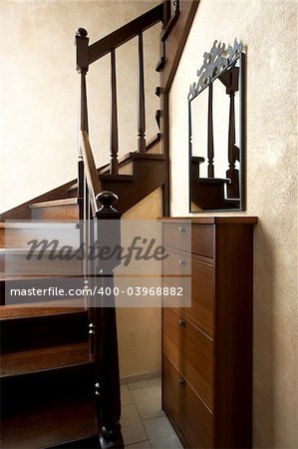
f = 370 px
The newel post seen at 82,110 — how long is it?
=> Roughly 3.6 ft.
How do the dark brown wood railing seen at 102,51 and the drawer front seen at 189,352 compare, which is closer to the camera?
=> The drawer front.
how far apart the drawer front seen at 189,352 and the dark brown wood railing seen at 102,51
=> Roughly 5.7 ft.
